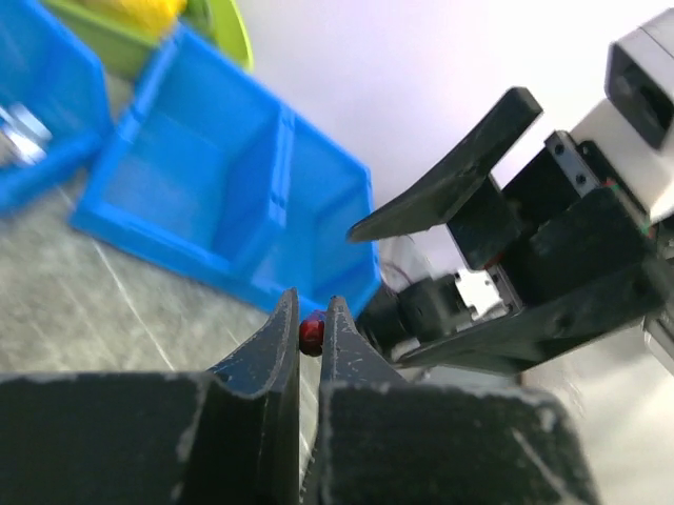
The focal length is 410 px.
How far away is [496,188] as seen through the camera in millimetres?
239

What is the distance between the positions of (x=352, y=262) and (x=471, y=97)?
362 mm

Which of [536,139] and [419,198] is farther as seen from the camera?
[536,139]

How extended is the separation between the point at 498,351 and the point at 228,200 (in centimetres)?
37.5

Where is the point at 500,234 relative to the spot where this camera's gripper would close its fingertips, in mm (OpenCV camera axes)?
(101, -30, 89)

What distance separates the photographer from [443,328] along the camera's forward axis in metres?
0.507

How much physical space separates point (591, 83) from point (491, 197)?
20.63 inches

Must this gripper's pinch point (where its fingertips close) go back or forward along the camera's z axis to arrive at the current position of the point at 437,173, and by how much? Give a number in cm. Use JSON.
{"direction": "forward", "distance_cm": 7.8}

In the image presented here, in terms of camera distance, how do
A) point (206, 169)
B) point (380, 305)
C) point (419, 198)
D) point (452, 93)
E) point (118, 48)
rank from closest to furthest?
point (419, 198)
point (118, 48)
point (206, 169)
point (380, 305)
point (452, 93)

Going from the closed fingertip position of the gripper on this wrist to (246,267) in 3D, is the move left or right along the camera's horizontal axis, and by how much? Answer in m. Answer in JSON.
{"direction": "left", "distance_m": 0.082}

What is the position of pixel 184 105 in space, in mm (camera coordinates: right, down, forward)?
(-186, -185, 506)

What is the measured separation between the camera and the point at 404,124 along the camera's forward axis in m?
0.714

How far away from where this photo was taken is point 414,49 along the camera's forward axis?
64.1cm

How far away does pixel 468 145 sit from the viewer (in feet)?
0.727

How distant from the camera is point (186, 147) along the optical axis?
1.687 ft

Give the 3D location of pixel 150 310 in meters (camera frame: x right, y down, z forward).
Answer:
(-0.175, 0.053, 0.387)

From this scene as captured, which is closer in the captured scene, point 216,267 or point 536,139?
point 216,267

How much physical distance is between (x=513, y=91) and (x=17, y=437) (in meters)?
0.231

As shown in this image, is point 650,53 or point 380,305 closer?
point 650,53

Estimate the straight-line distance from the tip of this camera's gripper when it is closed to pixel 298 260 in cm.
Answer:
41.9

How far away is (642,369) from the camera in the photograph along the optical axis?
0.991 metres

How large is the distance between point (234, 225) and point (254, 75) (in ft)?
1.309

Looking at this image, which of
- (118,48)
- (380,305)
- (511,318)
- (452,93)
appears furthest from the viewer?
(452,93)

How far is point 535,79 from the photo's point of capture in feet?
2.057

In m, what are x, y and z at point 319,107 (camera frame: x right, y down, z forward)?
(-0.028, -0.262, 0.731)

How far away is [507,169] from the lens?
719mm

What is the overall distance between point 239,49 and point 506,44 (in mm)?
394
